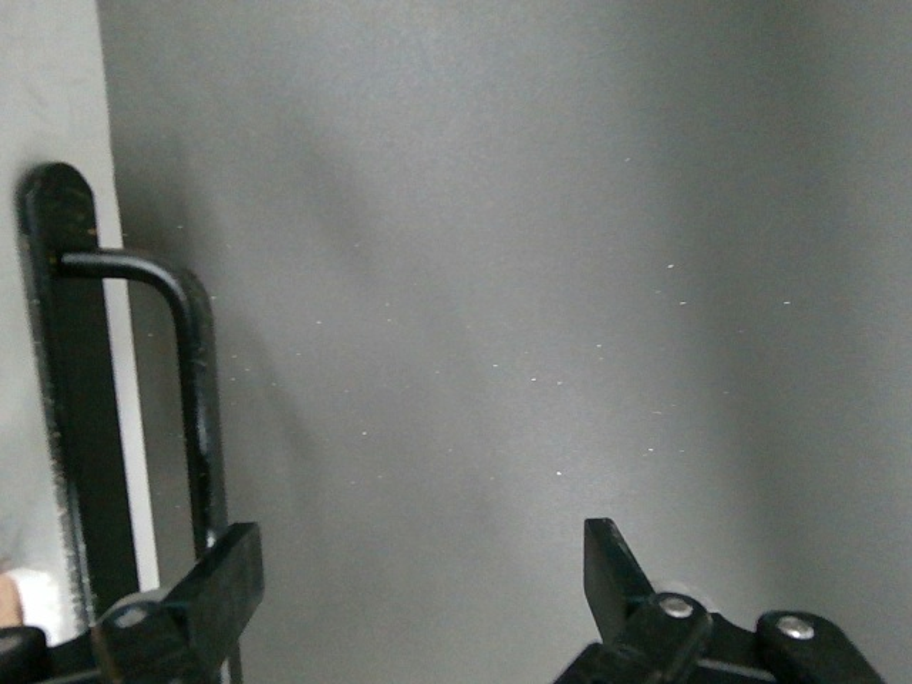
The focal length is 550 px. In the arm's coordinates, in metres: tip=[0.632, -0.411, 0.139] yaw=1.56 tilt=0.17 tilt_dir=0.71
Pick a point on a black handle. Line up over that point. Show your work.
Black handle: pixel (193, 385)
Spot straight below the gripper: (412, 402)
Offset right in the picture ≈ -0.064 m
Offset up in the picture ≈ 0.054 m
Picture right, in the arm's axes = (cos(yaw), sin(yaw)) = (cos(1.56), sin(1.56)) = (0.011, 1.000)
Picture up, in the arm's axes = (-sin(yaw), cos(yaw)) = (-1.000, 0.011)
Move = offset right · picture right + offset up · picture up = -0.064 · (0.011, 1.000) + 0.054 · (-1.000, 0.011) = (-0.055, -0.063) m
Target = tip + move = (0.632, -0.411) + (-0.055, -0.063) = (0.577, -0.474) m
Length of the move = √((-0.055)² + (-0.063)²) = 0.084 m
Lined up before the move (within 0.02 m)? 0.084 ≥ 0.02, so no
